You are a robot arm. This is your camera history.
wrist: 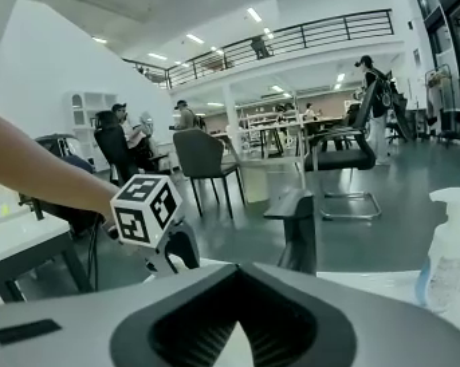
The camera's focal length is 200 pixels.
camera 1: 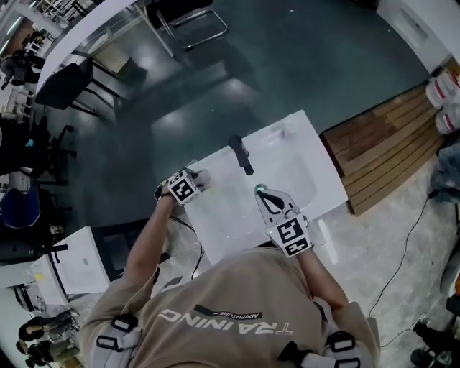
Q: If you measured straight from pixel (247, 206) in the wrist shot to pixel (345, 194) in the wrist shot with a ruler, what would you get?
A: 0.95 m.
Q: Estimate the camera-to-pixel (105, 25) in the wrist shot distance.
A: 5.37 m.
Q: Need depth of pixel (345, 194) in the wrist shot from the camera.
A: 1.72 m.
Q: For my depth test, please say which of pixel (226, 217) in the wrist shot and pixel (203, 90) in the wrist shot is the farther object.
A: Pixel (203, 90) in the wrist shot.
